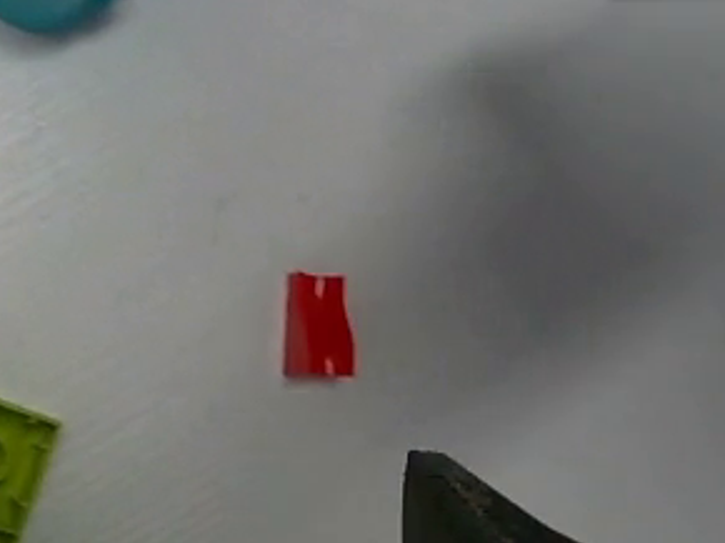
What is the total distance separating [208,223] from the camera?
29.9cm

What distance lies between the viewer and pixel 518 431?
34.1 cm

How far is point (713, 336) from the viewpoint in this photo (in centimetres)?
38.4

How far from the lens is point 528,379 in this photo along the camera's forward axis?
0.345m

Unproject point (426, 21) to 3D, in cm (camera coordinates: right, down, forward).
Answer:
(2.0, -8.3, 34.3)

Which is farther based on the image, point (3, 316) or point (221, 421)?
point (221, 421)

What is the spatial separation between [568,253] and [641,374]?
52 mm

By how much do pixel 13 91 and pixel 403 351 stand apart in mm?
145

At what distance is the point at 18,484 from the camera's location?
24.8 cm

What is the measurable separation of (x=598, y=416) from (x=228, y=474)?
139 mm

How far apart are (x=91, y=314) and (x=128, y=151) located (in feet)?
0.164

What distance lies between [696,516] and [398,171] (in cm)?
16.9

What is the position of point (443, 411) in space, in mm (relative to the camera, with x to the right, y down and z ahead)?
(26, 46, 329)

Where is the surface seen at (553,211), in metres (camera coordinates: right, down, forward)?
(0.065, -0.020, 0.358)

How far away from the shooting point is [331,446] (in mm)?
309

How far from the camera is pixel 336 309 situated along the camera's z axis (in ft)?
1.000

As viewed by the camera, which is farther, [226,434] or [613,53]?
[613,53]

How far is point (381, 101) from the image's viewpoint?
13.05 inches

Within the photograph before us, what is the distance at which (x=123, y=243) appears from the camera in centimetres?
28.5

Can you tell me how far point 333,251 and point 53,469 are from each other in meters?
0.111

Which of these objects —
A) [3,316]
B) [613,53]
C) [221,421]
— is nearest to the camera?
[3,316]

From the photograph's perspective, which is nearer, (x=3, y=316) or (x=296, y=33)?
(x=3, y=316)

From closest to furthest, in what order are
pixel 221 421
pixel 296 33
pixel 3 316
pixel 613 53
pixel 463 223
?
pixel 3 316
pixel 221 421
pixel 296 33
pixel 463 223
pixel 613 53
